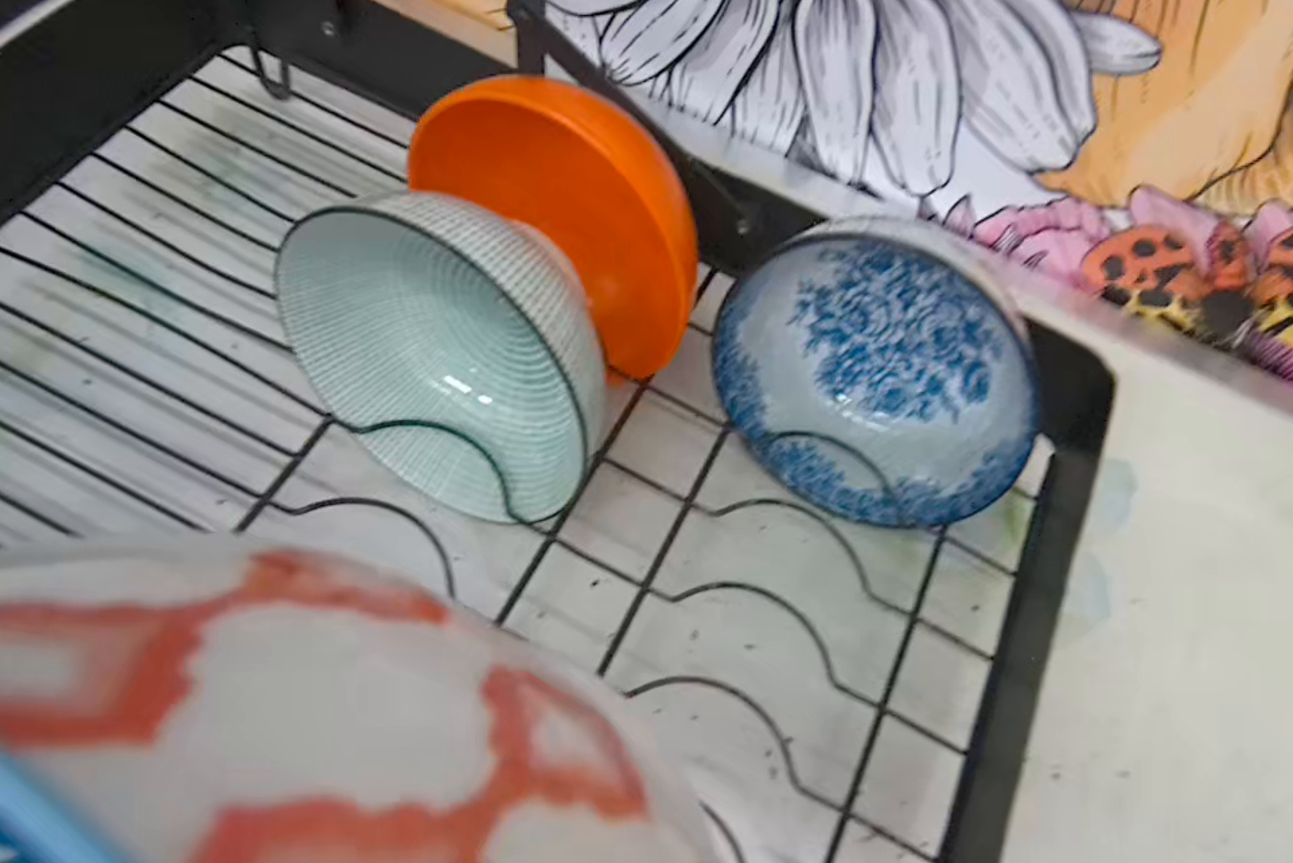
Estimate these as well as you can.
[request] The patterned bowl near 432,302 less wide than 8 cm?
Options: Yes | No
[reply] No
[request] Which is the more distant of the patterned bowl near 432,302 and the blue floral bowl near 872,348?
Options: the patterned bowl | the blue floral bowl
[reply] the blue floral bowl
